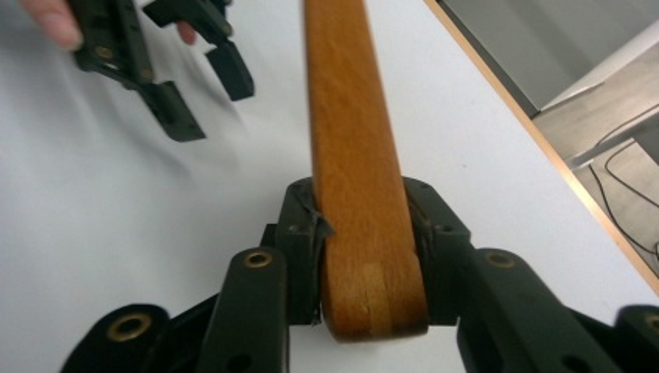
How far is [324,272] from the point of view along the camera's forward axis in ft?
0.265

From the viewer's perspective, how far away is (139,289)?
0.194 m

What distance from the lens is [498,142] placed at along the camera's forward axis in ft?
1.223

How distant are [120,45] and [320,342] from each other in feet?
0.679

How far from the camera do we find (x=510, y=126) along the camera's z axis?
395mm

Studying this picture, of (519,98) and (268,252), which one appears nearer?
(268,252)

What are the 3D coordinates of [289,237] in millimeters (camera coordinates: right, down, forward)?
(-9, 12, 79)

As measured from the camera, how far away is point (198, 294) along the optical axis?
0.666 feet

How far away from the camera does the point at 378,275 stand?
0.258 ft

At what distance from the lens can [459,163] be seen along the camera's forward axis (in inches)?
13.16

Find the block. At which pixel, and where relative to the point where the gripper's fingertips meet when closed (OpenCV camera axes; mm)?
(358, 156), offset (-1, -15, -20)

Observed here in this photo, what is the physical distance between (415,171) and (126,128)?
235mm

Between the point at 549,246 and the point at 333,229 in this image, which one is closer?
the point at 333,229

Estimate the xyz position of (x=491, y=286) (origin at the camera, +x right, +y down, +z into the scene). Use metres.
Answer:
(0.031, 0.019, 0.064)

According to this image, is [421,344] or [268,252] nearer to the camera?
[268,252]

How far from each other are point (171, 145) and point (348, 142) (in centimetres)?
18.8

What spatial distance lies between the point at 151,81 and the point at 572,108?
2.123 m

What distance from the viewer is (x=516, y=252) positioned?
305 millimetres
